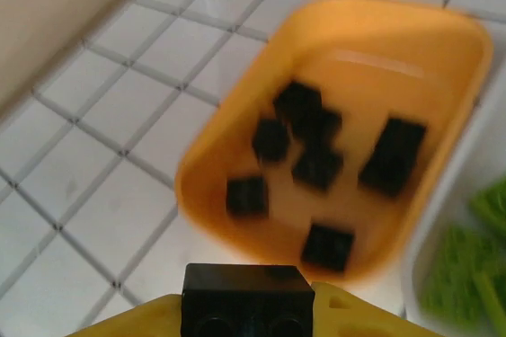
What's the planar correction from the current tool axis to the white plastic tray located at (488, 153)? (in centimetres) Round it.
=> right by 19 cm, then down by 3 cm
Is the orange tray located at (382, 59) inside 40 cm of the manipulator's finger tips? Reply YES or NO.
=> YES
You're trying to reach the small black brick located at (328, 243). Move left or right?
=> right
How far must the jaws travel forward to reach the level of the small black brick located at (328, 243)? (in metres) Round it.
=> approximately 0.14 m
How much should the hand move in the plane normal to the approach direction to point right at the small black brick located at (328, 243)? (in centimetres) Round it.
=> right by 6 cm, then down by 8 cm
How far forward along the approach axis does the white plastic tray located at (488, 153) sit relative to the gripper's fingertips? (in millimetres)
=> approximately 180 mm
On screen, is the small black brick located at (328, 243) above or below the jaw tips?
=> above
